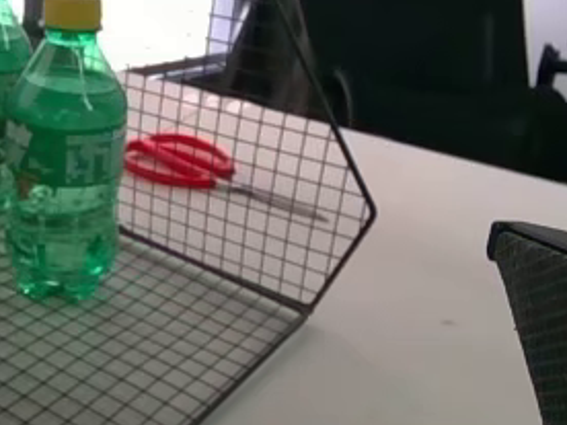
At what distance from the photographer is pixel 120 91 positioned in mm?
392

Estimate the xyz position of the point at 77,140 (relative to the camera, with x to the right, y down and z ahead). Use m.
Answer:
(-0.098, -0.034, 0.373)

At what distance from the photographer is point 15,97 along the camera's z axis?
1.224ft

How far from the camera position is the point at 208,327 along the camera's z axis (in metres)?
0.426

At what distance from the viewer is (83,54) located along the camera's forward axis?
37.3 cm

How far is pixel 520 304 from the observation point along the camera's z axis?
0.104 m

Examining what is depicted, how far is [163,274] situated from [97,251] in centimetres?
6.3

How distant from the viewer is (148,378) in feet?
1.226

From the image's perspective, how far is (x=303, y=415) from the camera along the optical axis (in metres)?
0.376

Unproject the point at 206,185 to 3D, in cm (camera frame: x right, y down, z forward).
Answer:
(-5.8, -1.9, 59.5)

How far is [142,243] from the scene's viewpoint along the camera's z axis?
49.4 cm

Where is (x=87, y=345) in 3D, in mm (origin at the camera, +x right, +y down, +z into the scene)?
(-96, 66, 387)

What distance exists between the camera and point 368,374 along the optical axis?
1.376 ft
